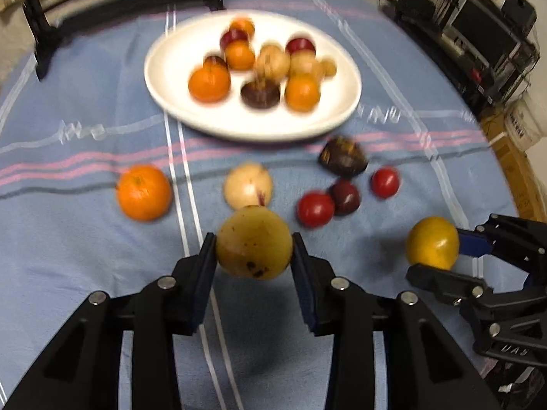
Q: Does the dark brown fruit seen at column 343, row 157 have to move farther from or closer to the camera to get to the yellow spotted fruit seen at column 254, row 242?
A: closer
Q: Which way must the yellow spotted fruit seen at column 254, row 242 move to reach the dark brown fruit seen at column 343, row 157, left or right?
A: right
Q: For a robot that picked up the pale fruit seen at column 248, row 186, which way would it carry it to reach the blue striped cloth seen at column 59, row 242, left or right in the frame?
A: left
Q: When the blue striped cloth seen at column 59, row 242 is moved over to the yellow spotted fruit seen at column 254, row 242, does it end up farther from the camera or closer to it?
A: closer
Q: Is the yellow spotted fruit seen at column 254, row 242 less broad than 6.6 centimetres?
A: yes
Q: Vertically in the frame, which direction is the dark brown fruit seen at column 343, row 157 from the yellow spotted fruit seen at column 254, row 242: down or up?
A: up
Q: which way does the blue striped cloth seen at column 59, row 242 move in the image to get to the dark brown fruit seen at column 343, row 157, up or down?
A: up
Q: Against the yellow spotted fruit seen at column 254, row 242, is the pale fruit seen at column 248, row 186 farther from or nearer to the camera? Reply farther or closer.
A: farther
